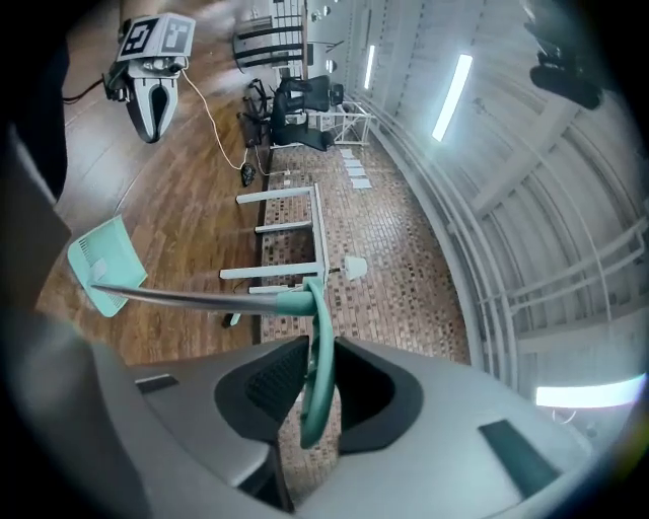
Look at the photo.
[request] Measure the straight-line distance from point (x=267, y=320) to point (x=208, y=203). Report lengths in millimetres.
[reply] Somewhere around 1107 mm.
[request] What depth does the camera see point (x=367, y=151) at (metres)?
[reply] 2.494 m from the camera.
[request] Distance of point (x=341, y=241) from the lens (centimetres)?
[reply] 170.4 cm from the camera.
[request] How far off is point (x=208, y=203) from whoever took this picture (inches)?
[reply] Roughly 32.1 in from the viewpoint.
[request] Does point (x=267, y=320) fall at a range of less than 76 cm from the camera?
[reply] no
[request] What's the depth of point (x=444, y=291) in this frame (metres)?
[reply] Around 1.496 m.
